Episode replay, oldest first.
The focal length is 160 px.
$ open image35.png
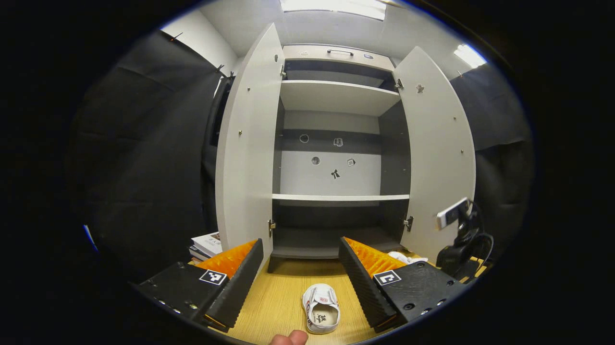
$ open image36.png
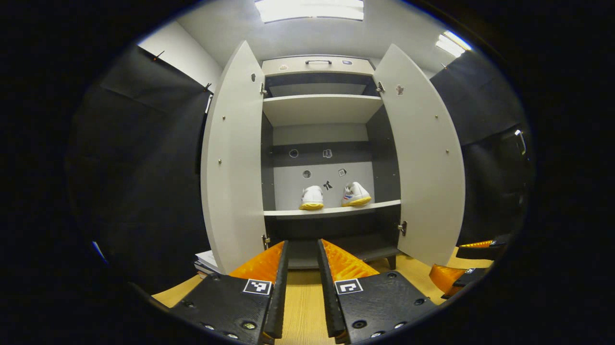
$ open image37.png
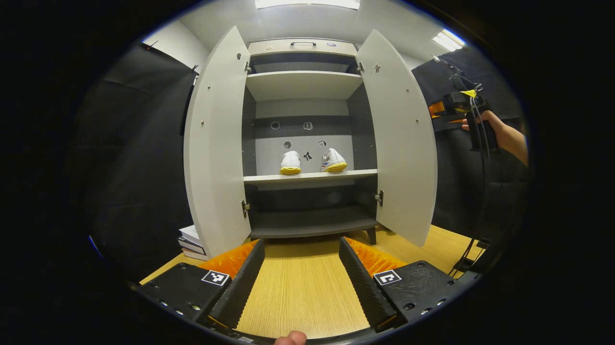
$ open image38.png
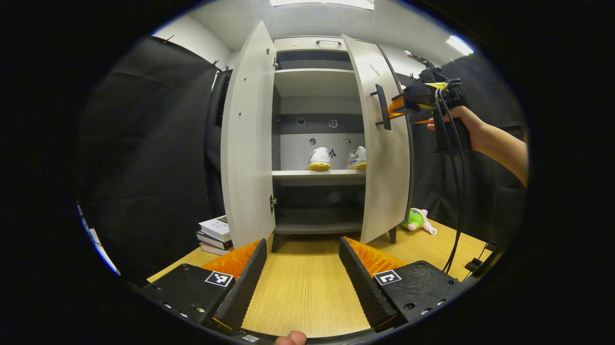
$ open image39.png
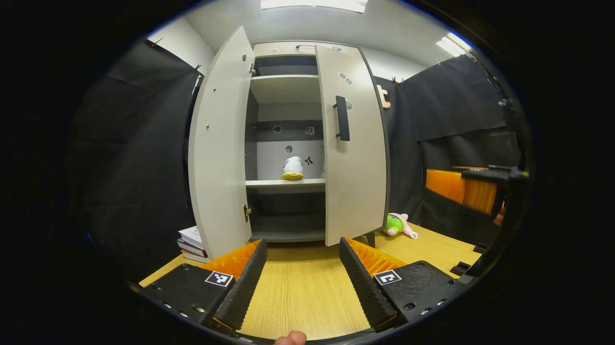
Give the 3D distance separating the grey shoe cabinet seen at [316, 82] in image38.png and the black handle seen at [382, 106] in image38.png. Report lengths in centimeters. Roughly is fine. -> From the grey shoe cabinet seen at [316, 82] in image38.png to the black handle seen at [382, 106] in image38.png it is 36 centimeters.
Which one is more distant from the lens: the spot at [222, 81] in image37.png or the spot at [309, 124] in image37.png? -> Seen from the camera, of the spot at [222, 81] in image37.png and the spot at [309, 124] in image37.png the further one is the spot at [309, 124] in image37.png.
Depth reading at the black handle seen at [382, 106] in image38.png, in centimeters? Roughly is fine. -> By my estimate, the black handle seen at [382, 106] in image38.png is 32 centimeters from the camera.
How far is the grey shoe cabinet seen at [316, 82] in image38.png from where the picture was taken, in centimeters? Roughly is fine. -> The camera sees the grey shoe cabinet seen at [316, 82] in image38.png at a depth of 53 centimeters.
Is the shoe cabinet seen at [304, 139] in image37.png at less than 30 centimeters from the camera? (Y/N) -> N
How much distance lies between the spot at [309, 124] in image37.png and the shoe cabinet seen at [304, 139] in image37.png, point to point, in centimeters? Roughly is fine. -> Going straight from the spot at [309, 124] in image37.png to the shoe cabinet seen at [304, 139] in image37.png covers 9 centimeters.
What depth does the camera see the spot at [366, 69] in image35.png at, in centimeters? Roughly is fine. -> The spot at [366, 69] in image35.png lies at roughly 47 centimeters from the camera.
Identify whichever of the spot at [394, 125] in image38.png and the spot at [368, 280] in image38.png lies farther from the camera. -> For the spot at [394, 125] in image38.png versus the spot at [368, 280] in image38.png, the deeper object is the spot at [394, 125] in image38.png.
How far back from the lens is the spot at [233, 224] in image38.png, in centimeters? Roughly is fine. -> Measured from the camera, the spot at [233, 224] in image38.png is 22 centimeters away.
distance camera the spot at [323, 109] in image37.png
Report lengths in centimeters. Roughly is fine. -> Along the camera's viewing axis, the spot at [323, 109] in image37.png is 71 centimeters out.
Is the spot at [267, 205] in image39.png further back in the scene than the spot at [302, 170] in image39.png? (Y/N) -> Y
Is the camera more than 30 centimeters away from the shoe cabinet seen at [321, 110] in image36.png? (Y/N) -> Y
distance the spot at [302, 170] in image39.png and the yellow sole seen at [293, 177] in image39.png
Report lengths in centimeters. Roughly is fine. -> The real-world distance between the spot at [302, 170] in image39.png and the yellow sole seen at [293, 177] in image39.png is approximately 4 centimeters.
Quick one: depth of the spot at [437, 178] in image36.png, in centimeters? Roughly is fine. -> Looking through the camera, the spot at [437, 178] in image36.png is about 26 centimeters away.
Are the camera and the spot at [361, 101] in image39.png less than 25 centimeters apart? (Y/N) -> N
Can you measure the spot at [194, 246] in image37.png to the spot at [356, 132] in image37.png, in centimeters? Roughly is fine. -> Measured point to point, the spot at [194, 246] in image37.png and the spot at [356, 132] in image37.png are 89 centimeters apart.
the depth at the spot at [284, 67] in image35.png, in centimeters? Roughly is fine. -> Along the camera's viewing axis, the spot at [284, 67] in image35.png is 51 centimeters out.
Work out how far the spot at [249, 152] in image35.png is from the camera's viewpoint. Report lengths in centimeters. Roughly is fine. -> In camera coordinates, the spot at [249, 152] in image35.png has a depth of 26 centimeters.
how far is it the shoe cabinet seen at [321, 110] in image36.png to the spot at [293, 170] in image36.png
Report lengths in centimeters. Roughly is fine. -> The vector from the shoe cabinet seen at [321, 110] in image36.png to the spot at [293, 170] in image36.png has a length of 34 centimeters.
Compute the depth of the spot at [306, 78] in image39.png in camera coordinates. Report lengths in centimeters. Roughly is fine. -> The depth of the spot at [306, 78] in image39.png is 47 centimeters.
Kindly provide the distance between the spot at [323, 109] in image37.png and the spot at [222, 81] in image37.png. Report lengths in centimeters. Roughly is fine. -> The real-world distance between the spot at [323, 109] in image37.png and the spot at [222, 81] in image37.png is approximately 55 centimeters.
